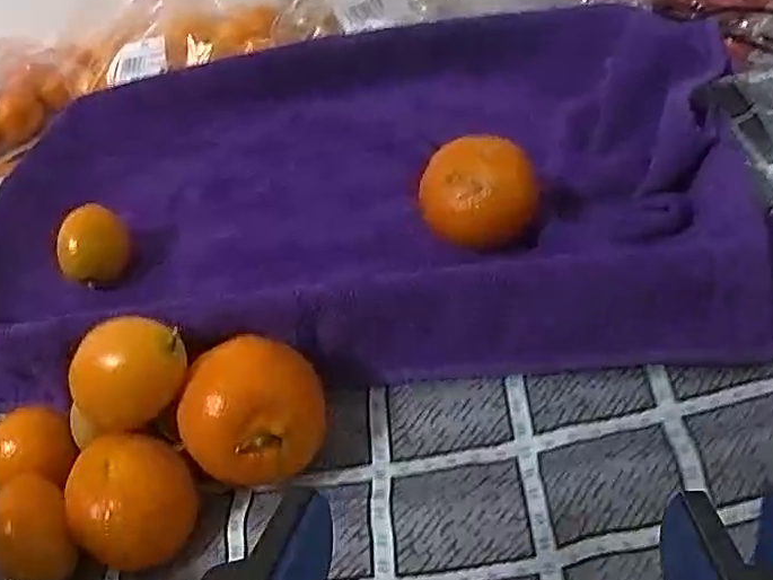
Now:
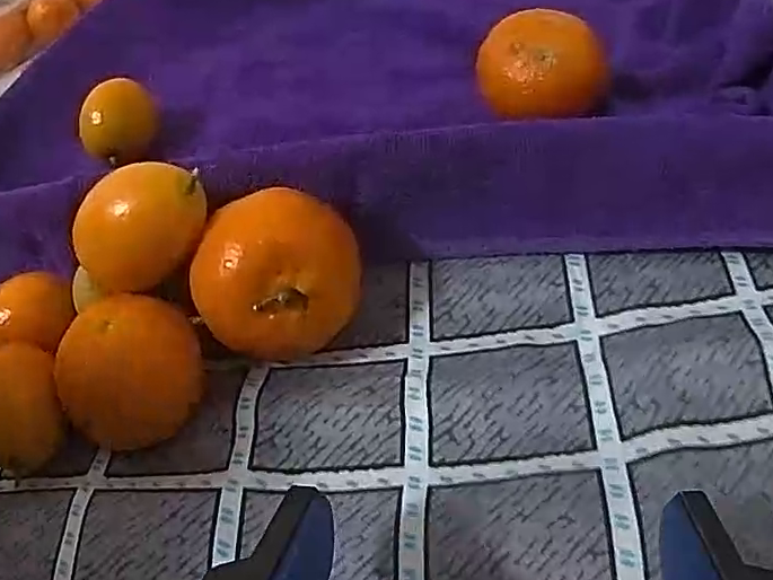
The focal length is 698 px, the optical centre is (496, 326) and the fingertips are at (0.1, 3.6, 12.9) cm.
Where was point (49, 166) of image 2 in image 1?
[32, 291]
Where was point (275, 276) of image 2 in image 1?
[253, 420]
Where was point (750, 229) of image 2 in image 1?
[670, 345]
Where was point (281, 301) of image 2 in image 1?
[259, 444]
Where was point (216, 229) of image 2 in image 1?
[197, 378]
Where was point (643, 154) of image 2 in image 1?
[569, 288]
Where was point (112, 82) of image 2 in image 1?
[85, 210]
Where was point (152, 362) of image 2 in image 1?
[150, 496]
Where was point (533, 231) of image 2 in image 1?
[476, 357]
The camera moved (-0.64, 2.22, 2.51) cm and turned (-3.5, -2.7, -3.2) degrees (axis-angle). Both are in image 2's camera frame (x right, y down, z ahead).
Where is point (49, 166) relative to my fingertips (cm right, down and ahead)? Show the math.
In image 1: (32, 291)
Lens distortion: too large to triangulate
Depth by eye ≈ 24.6 cm
Right of the camera ≈ -19.0 cm
Down from the camera ≈ -6.8 cm
From the fingertips = (right, down, depth) - fingertips = (-19.0, -6.8, 24.6) - (0.1, 3.6, 12.9) = (-19.1, -10.4, 11.7) cm
Between the fingers? no
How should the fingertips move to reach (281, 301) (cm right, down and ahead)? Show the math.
In image 1: (259, 444)
Lens distortion: too large to triangulate
Depth by eye ≈ 15.3 cm
Right of the camera ≈ -4.9 cm
Down from the camera ≈ -0.6 cm
From the fingertips = (right, down, depth) - fingertips = (-4.9, -0.6, 15.3) - (0.1, 3.6, 12.9) = (-5.0, -4.2, 2.4) cm
Between the fingers? no
